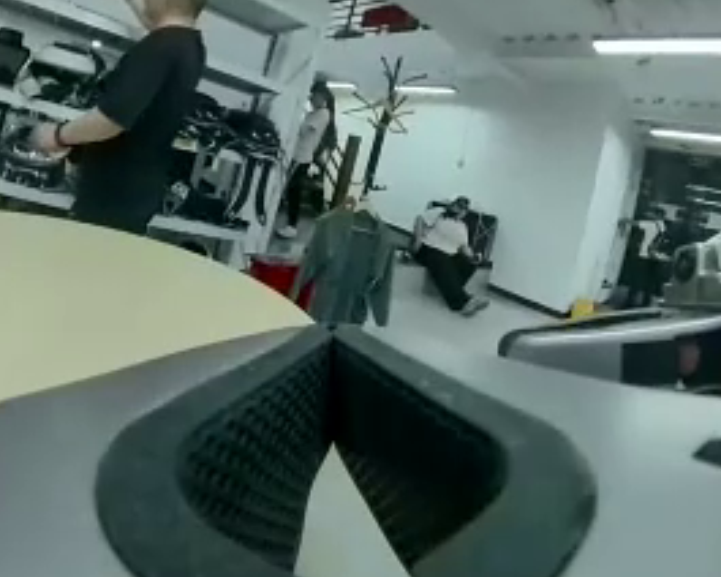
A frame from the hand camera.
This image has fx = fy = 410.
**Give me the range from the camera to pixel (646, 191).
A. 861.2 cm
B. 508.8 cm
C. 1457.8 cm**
B. 508.8 cm

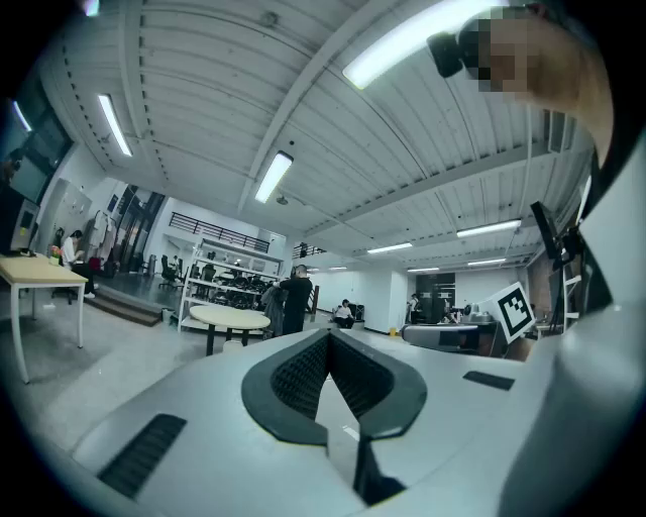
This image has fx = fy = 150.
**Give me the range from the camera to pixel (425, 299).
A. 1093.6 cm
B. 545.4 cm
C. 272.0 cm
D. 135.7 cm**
B. 545.4 cm

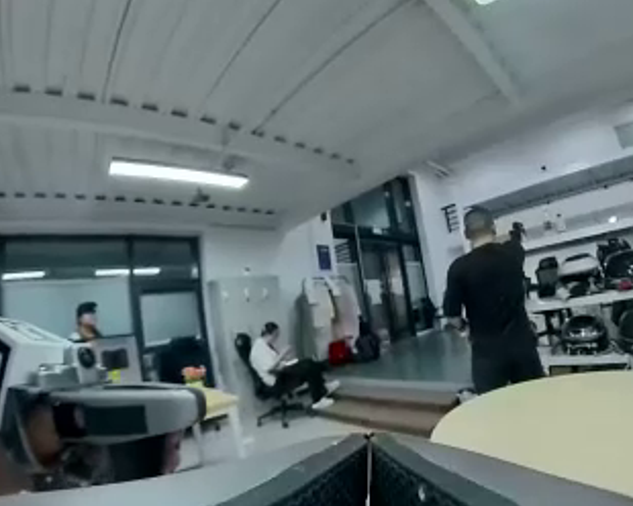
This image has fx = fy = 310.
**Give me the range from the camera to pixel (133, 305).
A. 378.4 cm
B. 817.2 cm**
A. 378.4 cm

